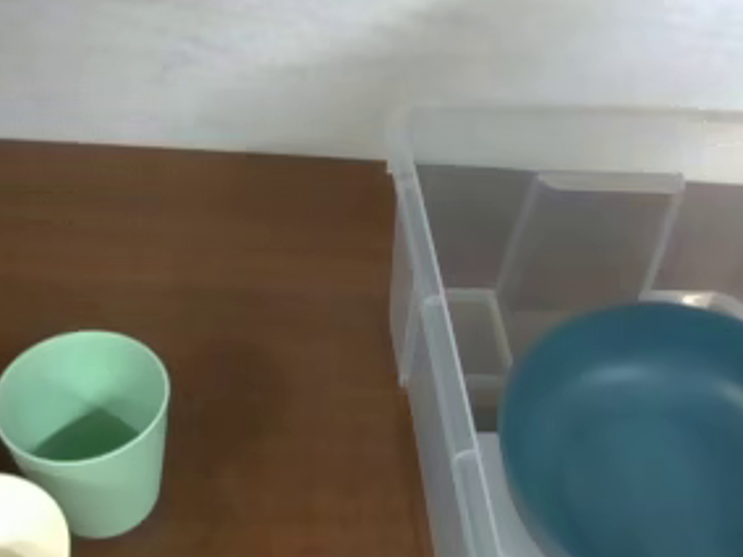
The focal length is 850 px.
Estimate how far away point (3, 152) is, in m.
0.62
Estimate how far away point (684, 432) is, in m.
0.48
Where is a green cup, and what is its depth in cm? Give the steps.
Pixel: (82, 385)
Endpoints: (81, 333), (81, 534)
Apparent span = 534 - 333 = 201 px
Actual span: about 9.6 cm
Depth = focal length * actual span / apparent span = 850 * 9.6 / 201 = 40.6 cm
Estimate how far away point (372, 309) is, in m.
0.55
